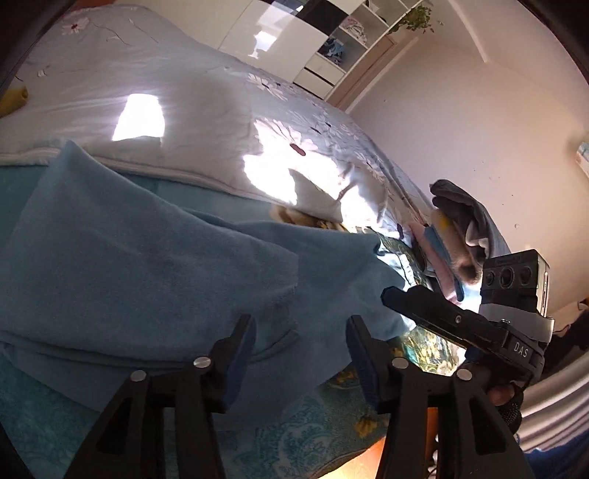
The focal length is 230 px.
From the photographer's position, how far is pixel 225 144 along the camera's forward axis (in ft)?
0.941

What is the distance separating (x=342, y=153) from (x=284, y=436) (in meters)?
0.640

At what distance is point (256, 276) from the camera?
0.166 meters

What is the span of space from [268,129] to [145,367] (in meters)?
0.447

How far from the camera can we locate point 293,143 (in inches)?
16.58

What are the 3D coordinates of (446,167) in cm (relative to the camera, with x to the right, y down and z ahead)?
(147.1, -91.4, 176.0)

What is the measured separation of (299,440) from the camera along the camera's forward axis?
136 mm

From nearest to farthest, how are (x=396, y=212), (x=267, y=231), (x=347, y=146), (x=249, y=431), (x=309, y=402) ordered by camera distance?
(x=249, y=431)
(x=309, y=402)
(x=267, y=231)
(x=396, y=212)
(x=347, y=146)

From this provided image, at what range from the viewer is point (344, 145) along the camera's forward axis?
2.202 ft

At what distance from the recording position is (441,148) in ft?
5.897

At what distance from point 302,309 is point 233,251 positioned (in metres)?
0.074

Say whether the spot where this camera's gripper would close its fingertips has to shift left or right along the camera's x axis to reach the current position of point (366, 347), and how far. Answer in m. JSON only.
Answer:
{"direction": "right", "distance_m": 0.030}

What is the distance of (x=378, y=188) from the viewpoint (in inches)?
21.40

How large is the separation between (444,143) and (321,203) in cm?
233.8

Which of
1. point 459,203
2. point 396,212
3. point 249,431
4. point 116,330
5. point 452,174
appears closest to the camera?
point 116,330

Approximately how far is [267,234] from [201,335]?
0.110 meters

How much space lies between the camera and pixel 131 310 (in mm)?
101

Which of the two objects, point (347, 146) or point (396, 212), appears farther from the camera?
point (347, 146)

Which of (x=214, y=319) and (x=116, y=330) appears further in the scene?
(x=214, y=319)

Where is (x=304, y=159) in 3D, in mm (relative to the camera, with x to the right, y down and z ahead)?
(11, -189, 399)

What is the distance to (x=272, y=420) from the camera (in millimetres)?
130

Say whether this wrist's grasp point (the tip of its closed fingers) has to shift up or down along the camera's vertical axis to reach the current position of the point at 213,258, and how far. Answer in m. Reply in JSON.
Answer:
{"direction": "up", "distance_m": 0.035}

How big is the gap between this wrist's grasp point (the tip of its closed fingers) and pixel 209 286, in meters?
0.062

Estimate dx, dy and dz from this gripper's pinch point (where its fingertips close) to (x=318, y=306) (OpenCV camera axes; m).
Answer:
(0.018, 0.006, 0.065)

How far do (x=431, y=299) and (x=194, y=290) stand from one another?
155 mm

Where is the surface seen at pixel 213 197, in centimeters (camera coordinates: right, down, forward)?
(-9.6, -7.0, 23.6)

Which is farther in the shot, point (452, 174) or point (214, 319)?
point (452, 174)
